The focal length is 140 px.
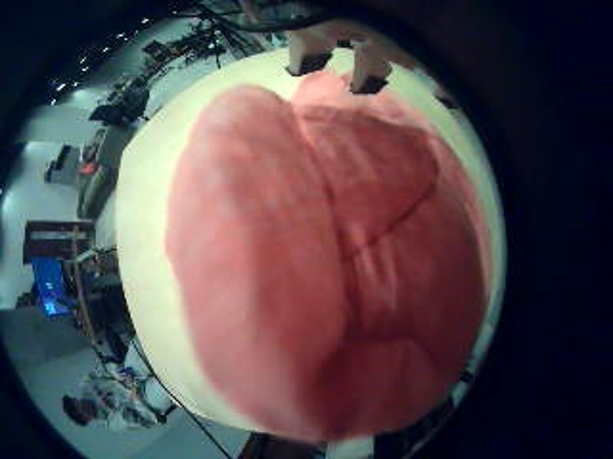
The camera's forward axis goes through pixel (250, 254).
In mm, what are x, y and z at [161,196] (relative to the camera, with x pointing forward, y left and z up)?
(194, 140, 93)

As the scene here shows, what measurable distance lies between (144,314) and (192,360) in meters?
0.132

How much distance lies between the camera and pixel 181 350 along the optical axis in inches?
7.61

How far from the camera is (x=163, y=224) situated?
0.628 ft

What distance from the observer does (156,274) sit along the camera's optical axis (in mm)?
202

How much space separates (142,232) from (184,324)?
0.568 ft

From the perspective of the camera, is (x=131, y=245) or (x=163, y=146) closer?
(x=163, y=146)

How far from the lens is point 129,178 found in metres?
0.247

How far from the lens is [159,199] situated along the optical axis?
0.195 metres

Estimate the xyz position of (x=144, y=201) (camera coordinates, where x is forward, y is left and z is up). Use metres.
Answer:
(0.214, 0.192, 0.097)

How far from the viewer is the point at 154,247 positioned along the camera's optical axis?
20.2 centimetres

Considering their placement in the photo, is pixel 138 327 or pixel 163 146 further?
pixel 138 327

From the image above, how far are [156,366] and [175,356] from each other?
0.120m

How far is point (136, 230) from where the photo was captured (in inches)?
8.80

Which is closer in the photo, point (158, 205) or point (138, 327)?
point (158, 205)

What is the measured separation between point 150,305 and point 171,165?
0.241 metres

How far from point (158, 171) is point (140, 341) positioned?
0.369m

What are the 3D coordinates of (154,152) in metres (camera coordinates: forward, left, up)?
(0.210, 0.192, 0.205)

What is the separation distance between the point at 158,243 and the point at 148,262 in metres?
0.044

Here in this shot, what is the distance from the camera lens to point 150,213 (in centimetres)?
20.5

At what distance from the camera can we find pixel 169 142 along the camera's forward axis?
193 millimetres
